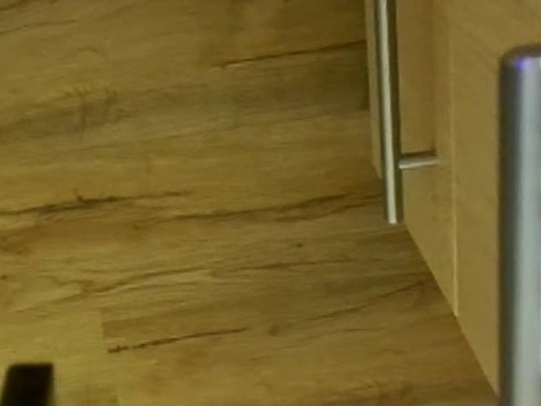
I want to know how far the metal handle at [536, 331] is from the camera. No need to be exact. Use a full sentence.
The metal handle at [536, 331] is at a depth of 17 centimetres.
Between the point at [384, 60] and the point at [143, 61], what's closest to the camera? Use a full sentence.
Between the point at [384, 60] and the point at [143, 61], the lens is nearest to the point at [384, 60].
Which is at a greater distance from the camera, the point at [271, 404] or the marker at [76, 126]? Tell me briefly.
I don't see any marker in this image.
